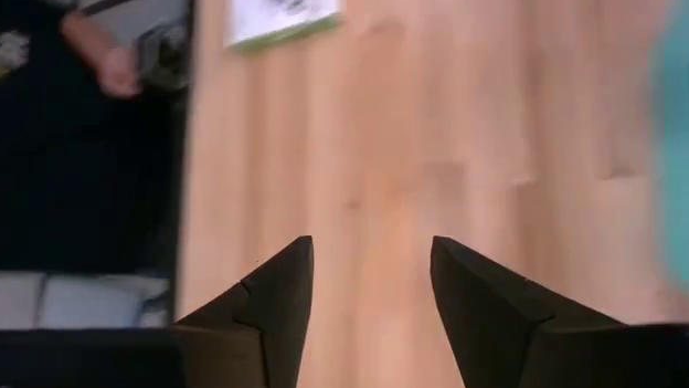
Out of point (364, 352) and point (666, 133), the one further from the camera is point (364, 352).
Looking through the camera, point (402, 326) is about 10.7 inches away.
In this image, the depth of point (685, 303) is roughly 8.4 inches.
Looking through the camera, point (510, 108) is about 10.3 inches away.
